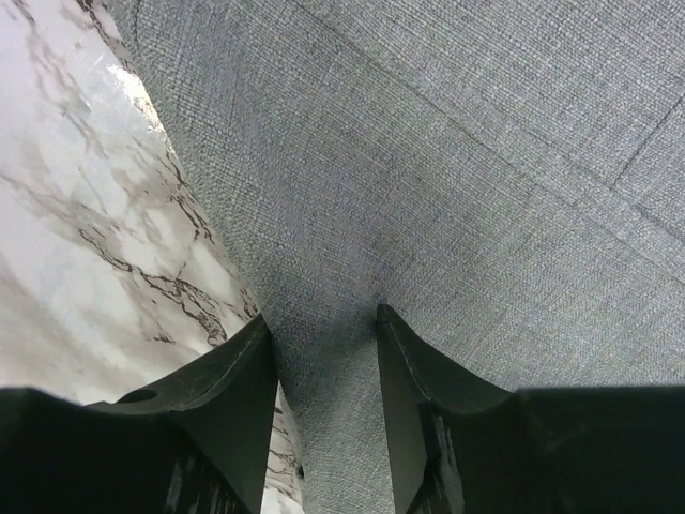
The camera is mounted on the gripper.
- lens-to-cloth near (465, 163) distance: 4.9 inches
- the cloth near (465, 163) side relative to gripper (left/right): right
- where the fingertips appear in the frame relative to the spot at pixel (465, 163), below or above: below
